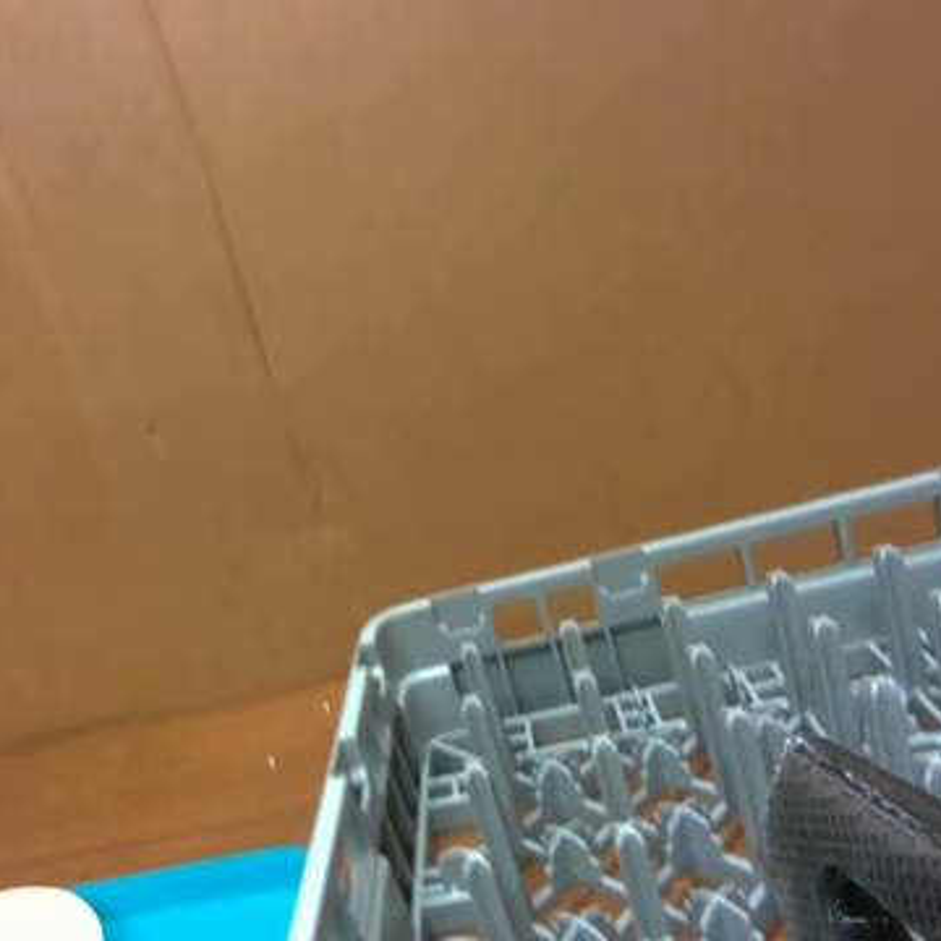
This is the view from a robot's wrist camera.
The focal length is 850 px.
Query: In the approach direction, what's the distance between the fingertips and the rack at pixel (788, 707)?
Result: approx. 10.9 in
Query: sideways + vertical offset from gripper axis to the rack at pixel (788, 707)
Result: 8.7 in right, 8.9 in down
